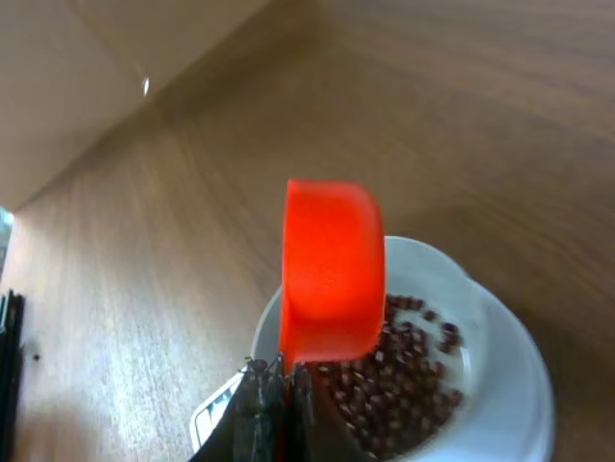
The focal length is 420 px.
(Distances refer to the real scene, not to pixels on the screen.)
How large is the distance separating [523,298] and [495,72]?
0.818 ft

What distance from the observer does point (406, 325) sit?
0.244 meters

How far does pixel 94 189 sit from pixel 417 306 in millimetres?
663

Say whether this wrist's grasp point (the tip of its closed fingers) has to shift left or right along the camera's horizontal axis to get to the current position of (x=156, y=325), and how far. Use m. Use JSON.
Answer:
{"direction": "left", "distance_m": 0.150}

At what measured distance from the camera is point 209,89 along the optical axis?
0.748 m

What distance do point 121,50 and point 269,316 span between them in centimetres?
78.9

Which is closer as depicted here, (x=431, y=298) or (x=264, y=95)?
(x=431, y=298)

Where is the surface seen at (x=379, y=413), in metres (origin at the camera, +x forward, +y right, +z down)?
(0.215, 0.037, 0.094)

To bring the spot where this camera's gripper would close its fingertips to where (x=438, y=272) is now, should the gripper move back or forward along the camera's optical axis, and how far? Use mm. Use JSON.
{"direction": "forward", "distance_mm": 125}

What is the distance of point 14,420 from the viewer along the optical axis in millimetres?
434

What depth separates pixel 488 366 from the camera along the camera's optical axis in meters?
0.212

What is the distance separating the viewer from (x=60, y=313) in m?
0.521

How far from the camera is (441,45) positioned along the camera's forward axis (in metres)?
0.484

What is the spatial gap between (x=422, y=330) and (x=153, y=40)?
834 mm

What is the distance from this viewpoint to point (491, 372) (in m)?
0.210

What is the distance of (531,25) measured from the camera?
0.433 m

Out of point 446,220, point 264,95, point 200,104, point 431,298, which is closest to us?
point 431,298

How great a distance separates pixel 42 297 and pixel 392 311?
0.538m

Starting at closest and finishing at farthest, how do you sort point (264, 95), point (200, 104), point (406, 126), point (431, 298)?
point (431, 298) → point (406, 126) → point (264, 95) → point (200, 104)

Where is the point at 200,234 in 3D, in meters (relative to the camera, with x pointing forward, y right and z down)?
(0.482, -0.125, 0.004)

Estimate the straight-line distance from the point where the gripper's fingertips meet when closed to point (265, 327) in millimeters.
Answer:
148

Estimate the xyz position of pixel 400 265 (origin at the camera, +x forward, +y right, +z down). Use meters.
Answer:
(0.240, 0.053, 0.019)

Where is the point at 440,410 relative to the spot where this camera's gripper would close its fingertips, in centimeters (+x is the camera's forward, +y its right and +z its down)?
(11.4, 7.0, 5.4)

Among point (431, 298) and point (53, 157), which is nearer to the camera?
point (431, 298)

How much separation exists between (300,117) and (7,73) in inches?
24.20

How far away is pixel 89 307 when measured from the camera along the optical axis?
1.640ft
